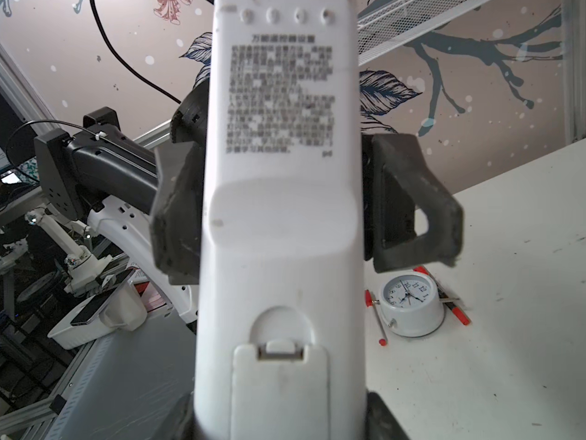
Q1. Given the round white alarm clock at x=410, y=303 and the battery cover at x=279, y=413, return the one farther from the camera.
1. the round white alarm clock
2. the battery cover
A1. 1

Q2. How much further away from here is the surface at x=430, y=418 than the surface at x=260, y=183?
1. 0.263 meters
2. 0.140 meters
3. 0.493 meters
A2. 1

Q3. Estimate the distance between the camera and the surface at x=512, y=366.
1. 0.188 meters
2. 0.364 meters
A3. 2

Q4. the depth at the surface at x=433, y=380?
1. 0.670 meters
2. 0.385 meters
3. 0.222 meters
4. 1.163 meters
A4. 2

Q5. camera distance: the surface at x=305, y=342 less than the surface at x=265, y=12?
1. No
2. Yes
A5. 2

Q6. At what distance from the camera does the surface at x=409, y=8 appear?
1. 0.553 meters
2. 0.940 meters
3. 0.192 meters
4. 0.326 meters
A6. 1

